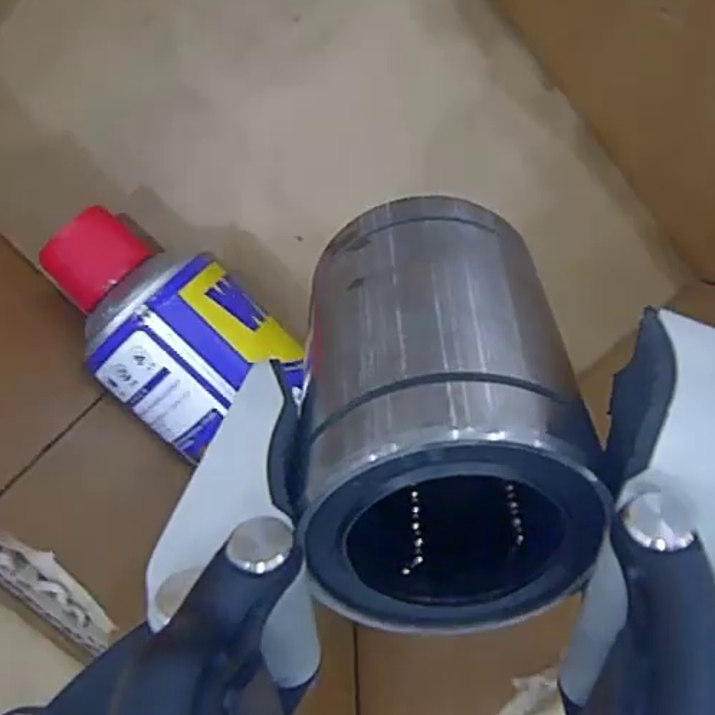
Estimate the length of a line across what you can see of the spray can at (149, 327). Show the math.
True span ≈ 6.2 cm
Edges: (96, 383), (214, 261)
Apparent span = √((214 - 96)² + (383 - 261)²) = 170 px
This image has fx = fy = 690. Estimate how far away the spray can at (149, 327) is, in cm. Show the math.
Depth = focal length × true span / apparent span = 690 × 6.2 / 170 = 25.2 cm
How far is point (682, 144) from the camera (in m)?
0.234
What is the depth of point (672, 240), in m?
0.316
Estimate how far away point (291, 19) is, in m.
0.280
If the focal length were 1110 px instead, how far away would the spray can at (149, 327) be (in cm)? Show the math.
Depth = focal length × true span / apparent span = 1110 × 6.2 / 170 = 40.5 cm
